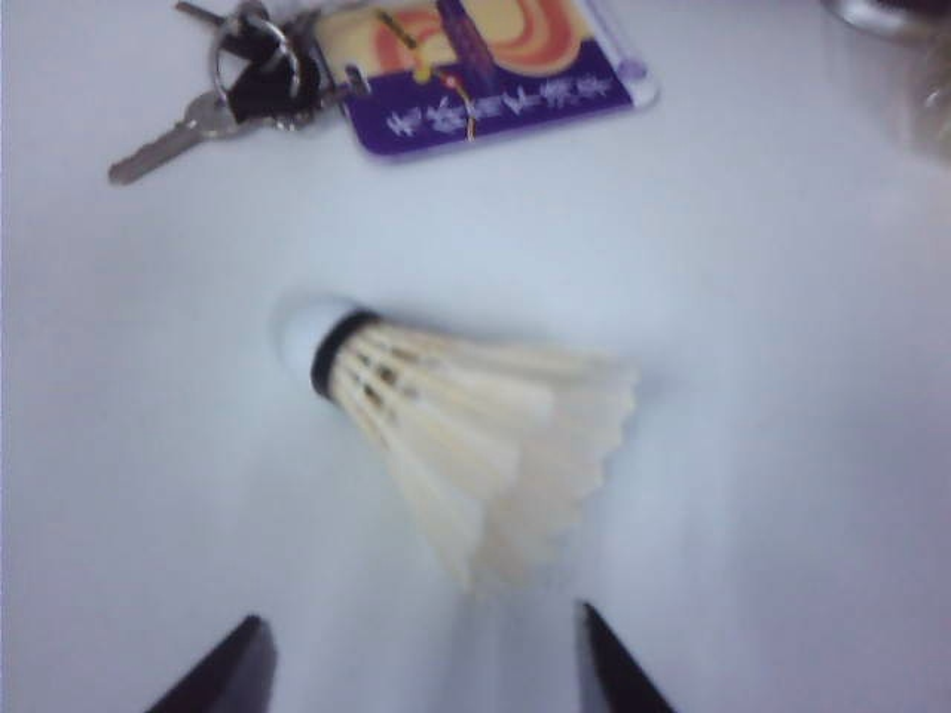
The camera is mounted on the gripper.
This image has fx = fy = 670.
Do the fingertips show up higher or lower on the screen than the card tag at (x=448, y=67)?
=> lower
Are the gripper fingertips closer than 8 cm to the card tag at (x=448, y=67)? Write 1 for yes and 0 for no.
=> 0
